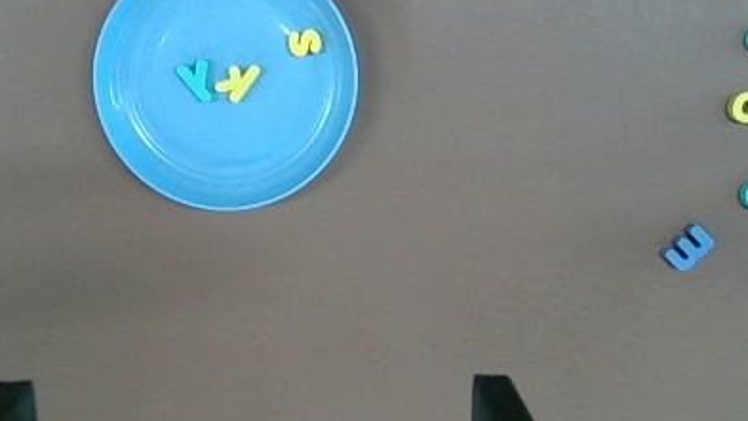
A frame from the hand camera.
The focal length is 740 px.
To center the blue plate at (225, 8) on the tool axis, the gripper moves 5.1 cm left and 10.6 cm up.
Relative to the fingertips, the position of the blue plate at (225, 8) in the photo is higher.
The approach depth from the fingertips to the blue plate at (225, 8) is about 41.0 cm.
